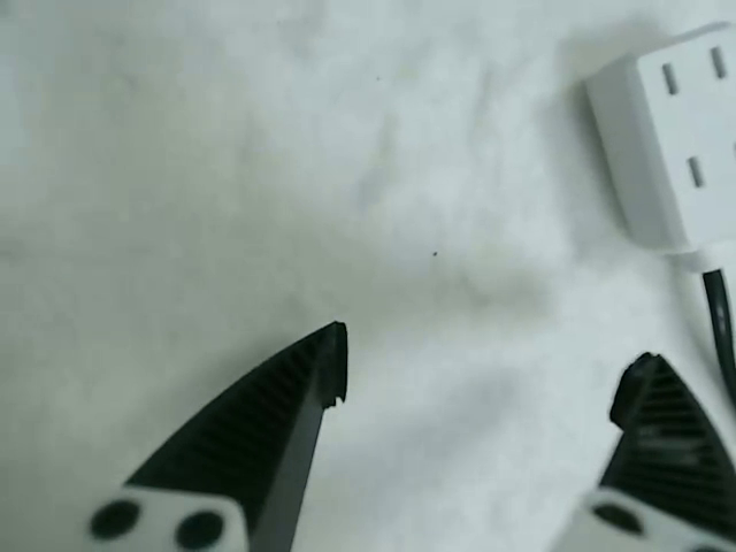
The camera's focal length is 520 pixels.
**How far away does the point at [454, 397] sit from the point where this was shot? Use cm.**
Somewhere near 14.4 cm.

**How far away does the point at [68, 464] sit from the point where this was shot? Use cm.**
Somewhere near 13.6 cm.

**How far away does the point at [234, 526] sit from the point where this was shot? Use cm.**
Somewhere near 7.2 cm.

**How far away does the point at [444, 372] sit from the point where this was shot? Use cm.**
Somewhere near 14.3 cm.

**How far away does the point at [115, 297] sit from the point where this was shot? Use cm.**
Somewhere near 13.5 cm.

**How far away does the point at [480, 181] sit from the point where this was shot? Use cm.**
Somewhere near 14.2 cm.

